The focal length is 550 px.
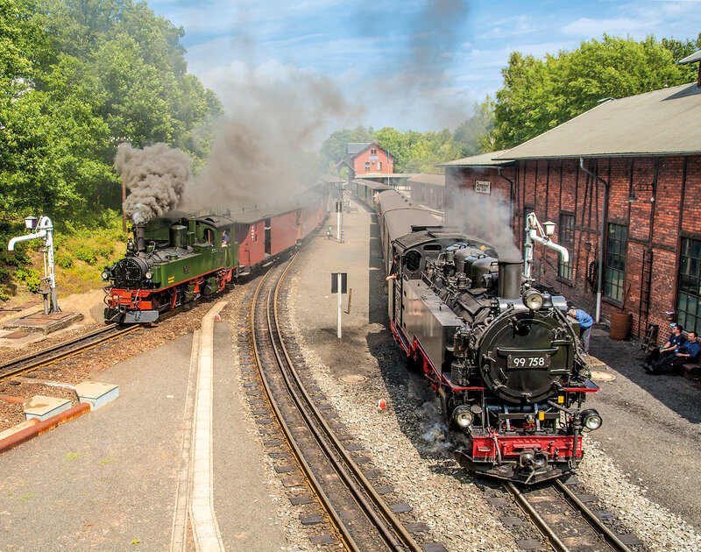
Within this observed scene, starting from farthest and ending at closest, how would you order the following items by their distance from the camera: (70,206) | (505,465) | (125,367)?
(70,206) > (125,367) > (505,465)

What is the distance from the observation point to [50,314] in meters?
15.9

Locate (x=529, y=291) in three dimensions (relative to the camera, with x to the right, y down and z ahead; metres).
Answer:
(2.34, 0.20, 7.18)

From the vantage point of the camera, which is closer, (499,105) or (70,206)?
(70,206)

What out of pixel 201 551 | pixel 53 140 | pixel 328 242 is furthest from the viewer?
pixel 328 242

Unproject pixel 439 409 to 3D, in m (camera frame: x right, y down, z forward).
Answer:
(1.61, 2.41, 9.94)

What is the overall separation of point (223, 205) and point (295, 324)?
13051mm

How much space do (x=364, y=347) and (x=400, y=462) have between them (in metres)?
5.78

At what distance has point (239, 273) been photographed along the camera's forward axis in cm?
2094

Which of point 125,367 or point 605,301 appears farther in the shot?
point 605,301

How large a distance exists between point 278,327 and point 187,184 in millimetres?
7176

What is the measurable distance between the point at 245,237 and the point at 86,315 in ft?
21.0

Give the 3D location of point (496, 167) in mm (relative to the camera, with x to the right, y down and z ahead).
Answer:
(6371, -4726, 24016)

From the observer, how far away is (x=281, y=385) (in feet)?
37.4

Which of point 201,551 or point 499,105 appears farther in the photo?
point 499,105

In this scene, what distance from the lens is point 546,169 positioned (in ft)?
64.0

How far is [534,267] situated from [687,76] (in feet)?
80.3

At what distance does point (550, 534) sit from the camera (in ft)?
20.5

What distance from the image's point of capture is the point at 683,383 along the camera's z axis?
1142 cm

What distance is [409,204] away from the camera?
26.6 meters

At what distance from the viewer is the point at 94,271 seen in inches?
829

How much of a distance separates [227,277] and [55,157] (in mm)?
6727

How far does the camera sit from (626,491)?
289 inches
